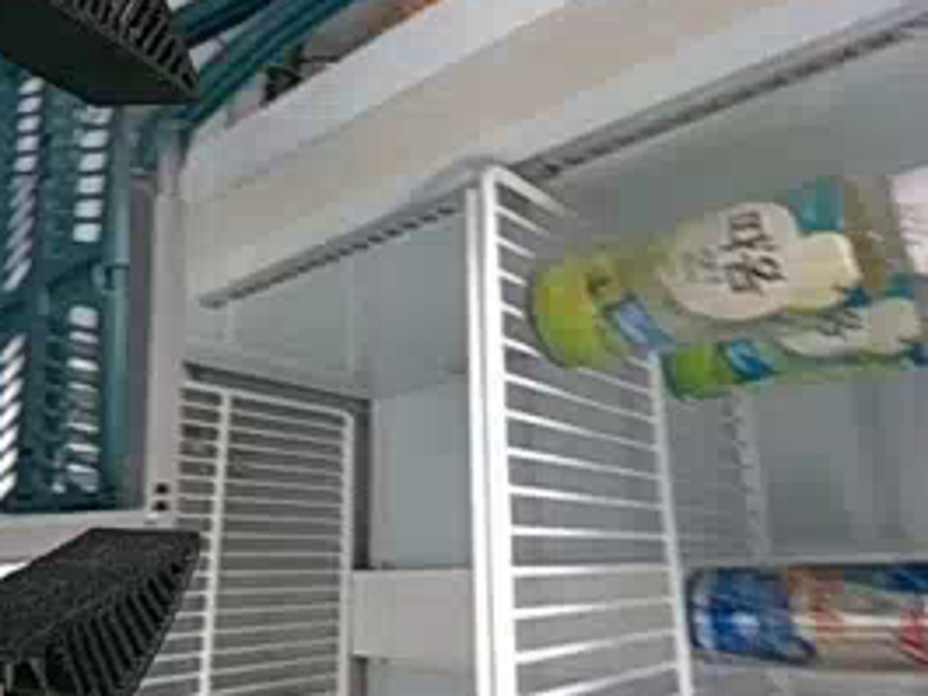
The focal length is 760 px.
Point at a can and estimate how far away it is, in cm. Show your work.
Location: (796, 617)
Opposite edges: (826, 564), (826, 666)
Span in pixels = 666 − 564 = 102 px
Actual span ≈ 4.9 cm
Distance = focal length × actual span ÷ span in pixels = 760 × 4.9 ÷ 102 = 36.5 cm
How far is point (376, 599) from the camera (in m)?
0.787
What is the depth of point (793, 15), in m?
0.291
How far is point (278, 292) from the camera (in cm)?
55.6
